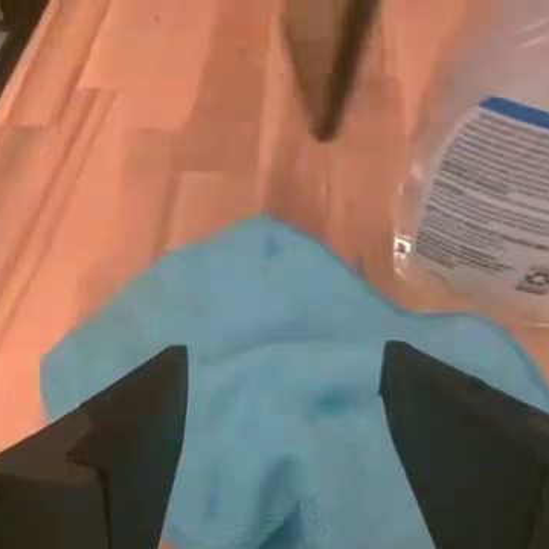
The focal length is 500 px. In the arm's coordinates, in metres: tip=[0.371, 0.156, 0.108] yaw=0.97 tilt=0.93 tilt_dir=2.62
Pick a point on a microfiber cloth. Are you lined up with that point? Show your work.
Microfiber cloth: pixel (290, 481)
Going straight down, the gripper lands at: (288, 465)
Gap right in the picture ≈ 0.000 m
Gap up in the picture ≈ -0.006 m
Picture right, in the arm's axes = (cos(yaw), sin(yaw)) = (cos(0.97), sin(0.97)) = (0.565, 0.825)
Picture up, in the arm's axes = (-sin(yaw), cos(yaw)) = (-0.825, 0.565)
Move = gap right × picture right + gap up × picture up = 0.000 × (0.565, 0.825) + (-0.006) × (-0.825, 0.565) = (0.005, -0.003) m
Goal = tip + move = (0.371, 0.156) + (0.005, -0.003) = (0.376, 0.153) m
Length of the move = √(0.005² + (-0.003)²) = 0.006 m
Lined up (within 0.02 m)? 0.006 < 0.02, so yes
